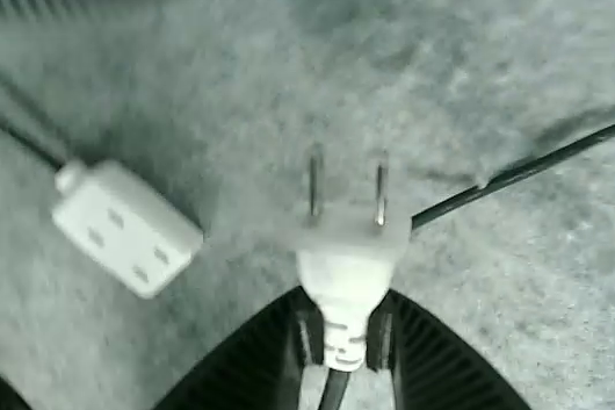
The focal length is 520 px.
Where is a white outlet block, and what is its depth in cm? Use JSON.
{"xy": [123, 227], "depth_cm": 19.9}
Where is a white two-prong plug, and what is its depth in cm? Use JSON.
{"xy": [347, 261], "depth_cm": 10.5}
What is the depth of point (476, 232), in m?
0.223
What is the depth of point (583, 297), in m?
0.237
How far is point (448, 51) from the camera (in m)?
0.196
